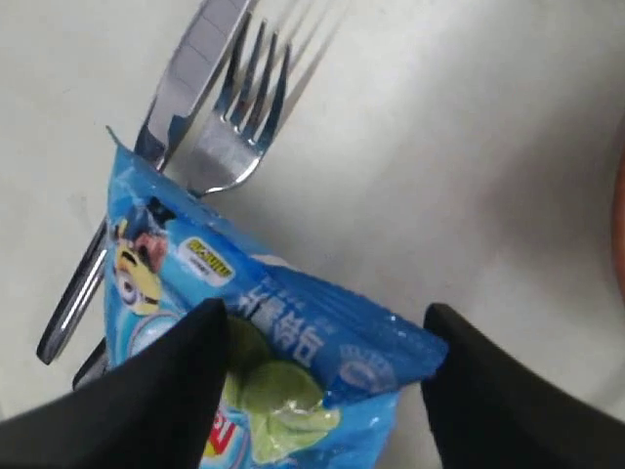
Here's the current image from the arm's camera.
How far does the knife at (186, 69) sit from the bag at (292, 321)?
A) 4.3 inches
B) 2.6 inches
A)

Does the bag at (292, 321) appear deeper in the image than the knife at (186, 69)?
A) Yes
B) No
B)

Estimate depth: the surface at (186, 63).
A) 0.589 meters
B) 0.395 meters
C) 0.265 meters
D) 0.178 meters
D)

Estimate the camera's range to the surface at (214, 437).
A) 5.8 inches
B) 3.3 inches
A)

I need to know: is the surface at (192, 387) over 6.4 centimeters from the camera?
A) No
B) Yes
B)

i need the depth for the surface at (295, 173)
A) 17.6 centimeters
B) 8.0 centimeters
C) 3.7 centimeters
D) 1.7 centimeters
A)

